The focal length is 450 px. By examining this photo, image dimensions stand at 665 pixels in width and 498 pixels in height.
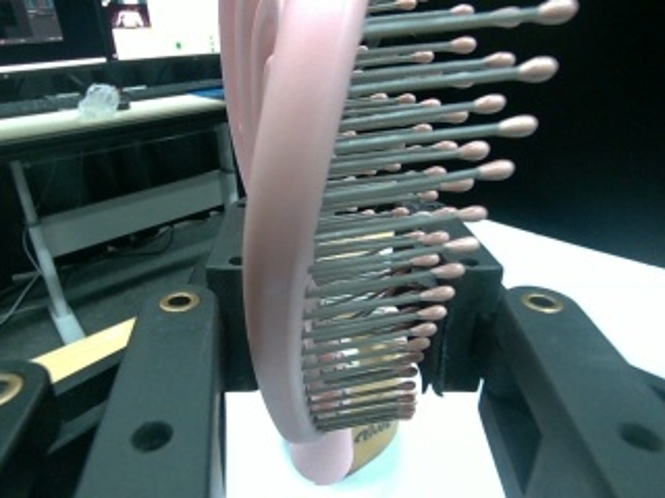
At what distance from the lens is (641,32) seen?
1.566ft

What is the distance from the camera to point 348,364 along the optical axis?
91 mm

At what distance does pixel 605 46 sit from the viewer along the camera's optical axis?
50.2cm

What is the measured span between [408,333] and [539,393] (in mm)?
29

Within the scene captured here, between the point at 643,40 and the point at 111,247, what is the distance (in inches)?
82.17

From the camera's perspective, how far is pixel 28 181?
1.486 metres

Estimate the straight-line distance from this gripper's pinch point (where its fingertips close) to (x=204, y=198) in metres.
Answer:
1.871

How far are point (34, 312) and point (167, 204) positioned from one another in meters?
0.656

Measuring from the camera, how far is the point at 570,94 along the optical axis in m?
0.540

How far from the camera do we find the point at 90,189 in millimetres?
1690

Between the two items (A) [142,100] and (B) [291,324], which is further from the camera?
(A) [142,100]

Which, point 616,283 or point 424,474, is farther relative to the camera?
point 616,283

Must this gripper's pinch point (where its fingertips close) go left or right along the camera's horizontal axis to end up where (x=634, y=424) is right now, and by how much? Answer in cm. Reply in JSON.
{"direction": "right", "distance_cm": 3.2}

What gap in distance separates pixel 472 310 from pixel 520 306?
11mm

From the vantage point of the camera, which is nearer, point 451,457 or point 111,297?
point 451,457

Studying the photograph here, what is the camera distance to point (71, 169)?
161.1 cm

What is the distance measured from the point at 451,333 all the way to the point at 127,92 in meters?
1.620

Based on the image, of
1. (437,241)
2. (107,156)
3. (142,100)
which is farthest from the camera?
(107,156)

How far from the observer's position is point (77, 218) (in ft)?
5.104

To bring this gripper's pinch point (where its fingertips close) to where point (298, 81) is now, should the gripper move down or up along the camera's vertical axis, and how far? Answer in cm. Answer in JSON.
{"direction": "up", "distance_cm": 2.2}

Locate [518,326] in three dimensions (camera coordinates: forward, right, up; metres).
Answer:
(0.073, 0.029, -0.012)

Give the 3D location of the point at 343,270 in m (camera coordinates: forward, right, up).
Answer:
(0.084, 0.002, -0.004)

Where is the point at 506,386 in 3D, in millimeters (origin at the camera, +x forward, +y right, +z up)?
(82, 31, -25)

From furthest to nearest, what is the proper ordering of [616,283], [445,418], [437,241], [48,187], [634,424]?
[48,187] > [616,283] > [445,418] > [437,241] > [634,424]

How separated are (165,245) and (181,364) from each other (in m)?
2.241

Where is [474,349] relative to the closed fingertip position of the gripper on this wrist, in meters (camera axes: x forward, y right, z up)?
(-0.020, 0.025, -0.018)

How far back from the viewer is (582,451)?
5.2 cm
